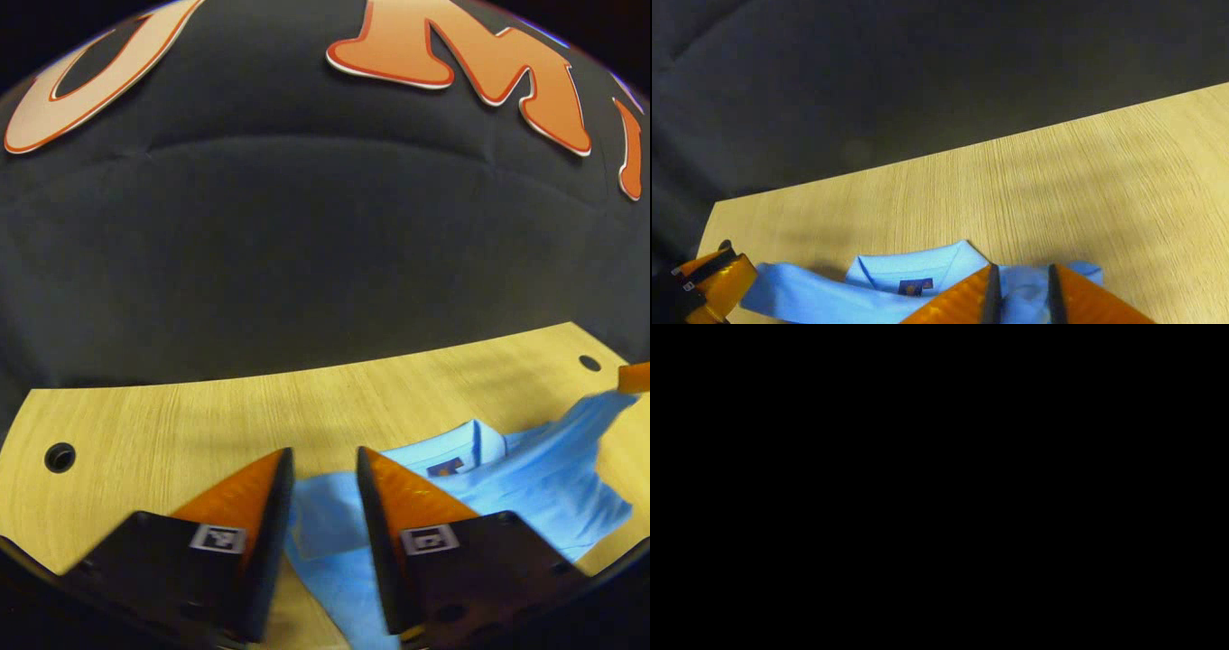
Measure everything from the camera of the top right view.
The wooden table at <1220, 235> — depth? 18.7 cm
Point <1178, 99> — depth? 31.1 cm
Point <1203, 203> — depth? 21.5 cm
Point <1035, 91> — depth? 30.5 cm
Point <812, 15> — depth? 23.6 cm
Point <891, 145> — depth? 39.3 cm
